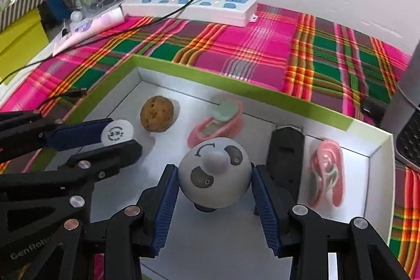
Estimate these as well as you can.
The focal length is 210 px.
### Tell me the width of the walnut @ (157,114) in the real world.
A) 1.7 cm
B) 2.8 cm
B)

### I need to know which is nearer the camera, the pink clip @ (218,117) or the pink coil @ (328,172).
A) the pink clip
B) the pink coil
B)

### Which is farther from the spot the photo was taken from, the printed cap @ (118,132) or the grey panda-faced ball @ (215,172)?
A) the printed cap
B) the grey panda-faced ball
A)

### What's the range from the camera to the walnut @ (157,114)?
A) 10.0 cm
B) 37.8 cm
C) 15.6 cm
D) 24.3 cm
C)

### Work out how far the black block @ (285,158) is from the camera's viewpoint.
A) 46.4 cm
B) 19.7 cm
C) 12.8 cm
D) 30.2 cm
C)

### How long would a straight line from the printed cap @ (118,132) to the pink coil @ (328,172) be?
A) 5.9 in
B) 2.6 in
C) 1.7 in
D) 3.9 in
A)

